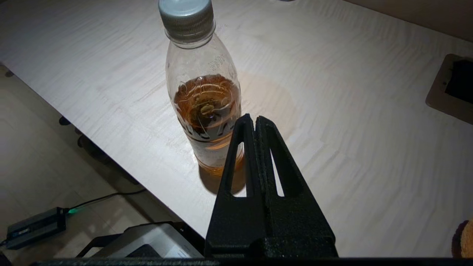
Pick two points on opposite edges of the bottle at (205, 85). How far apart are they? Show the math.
Real size ≈ 6.2 cm
Endpoints: (168, 91), (238, 80)
Size in the image = √((238 − 168)² + (91 − 80)²) = 71 px
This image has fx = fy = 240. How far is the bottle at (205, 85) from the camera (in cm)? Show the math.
Distance = focal length × real size / size in the image = 240 × 6.2 / 71 = 21.0 cm
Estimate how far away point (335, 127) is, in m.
0.353
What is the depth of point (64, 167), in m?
1.246
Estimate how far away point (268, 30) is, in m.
0.468
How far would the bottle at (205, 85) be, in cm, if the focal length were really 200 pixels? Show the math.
Distance = focal length × real size / size in the image = 200 × 6.2 / 71 = 17.5 cm
